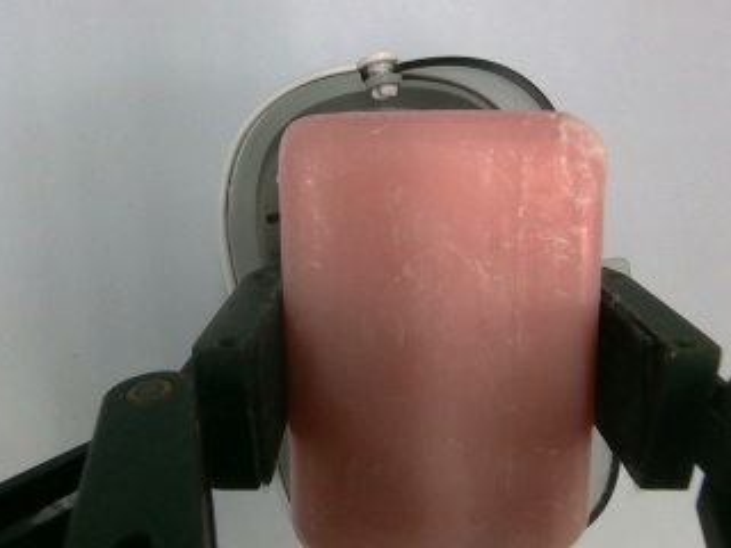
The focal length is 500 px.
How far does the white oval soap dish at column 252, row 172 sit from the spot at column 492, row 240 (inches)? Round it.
2 in.

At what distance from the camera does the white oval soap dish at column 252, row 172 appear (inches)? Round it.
4 in.

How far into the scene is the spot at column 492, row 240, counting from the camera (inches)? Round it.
3 in.

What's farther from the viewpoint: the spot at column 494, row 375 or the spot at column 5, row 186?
The spot at column 5, row 186.

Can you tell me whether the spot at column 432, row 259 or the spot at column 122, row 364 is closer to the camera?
The spot at column 432, row 259.

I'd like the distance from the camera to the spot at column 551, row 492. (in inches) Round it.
3 in.

